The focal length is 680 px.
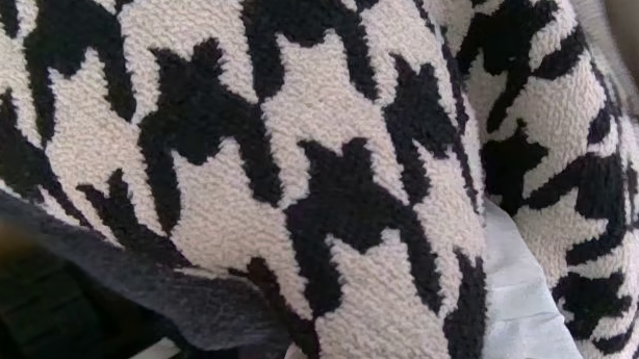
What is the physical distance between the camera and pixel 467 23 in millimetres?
119

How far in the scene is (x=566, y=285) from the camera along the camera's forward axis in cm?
12.4

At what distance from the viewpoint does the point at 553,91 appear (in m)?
0.119

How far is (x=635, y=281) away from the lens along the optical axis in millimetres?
130

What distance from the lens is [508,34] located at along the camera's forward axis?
11.8cm

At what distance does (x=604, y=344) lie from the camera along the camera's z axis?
0.126m

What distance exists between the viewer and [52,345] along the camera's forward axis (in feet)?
1.321

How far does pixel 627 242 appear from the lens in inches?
4.90

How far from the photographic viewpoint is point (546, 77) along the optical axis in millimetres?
119
